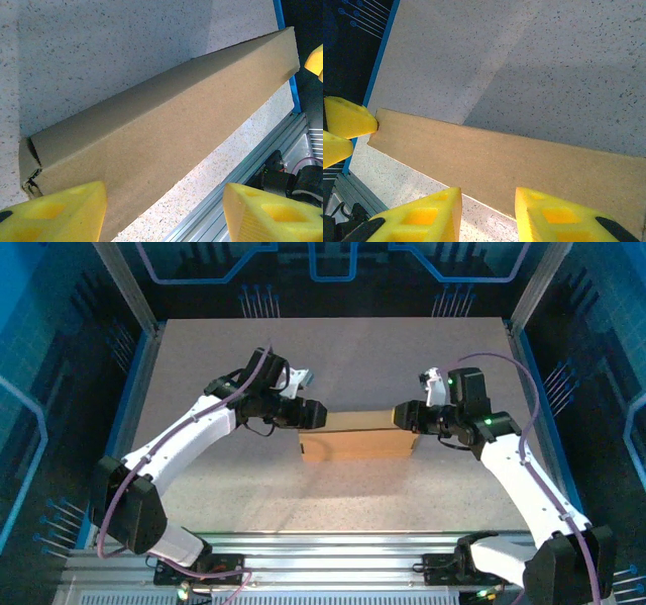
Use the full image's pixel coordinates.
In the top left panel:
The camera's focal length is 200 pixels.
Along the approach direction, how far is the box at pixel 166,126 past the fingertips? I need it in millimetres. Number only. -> 36
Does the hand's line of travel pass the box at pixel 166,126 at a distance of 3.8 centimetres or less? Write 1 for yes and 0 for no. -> 1
